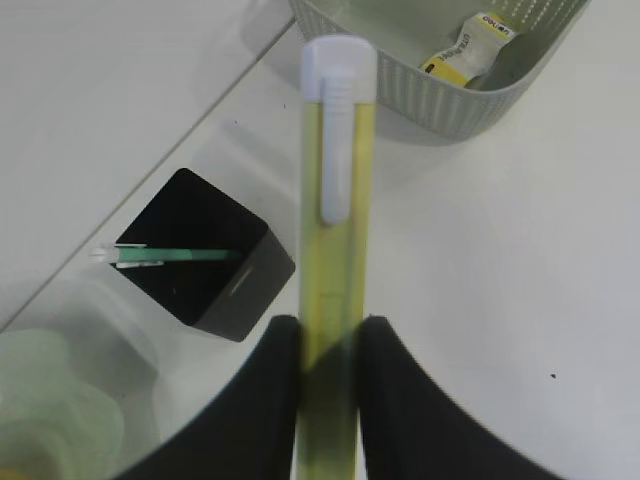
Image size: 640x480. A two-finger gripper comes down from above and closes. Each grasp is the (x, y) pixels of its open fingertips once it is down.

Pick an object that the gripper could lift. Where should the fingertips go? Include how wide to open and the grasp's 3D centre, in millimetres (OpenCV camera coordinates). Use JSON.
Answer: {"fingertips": [[174, 322], [245, 201]], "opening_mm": 90, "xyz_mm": [-71, 23, 321]}

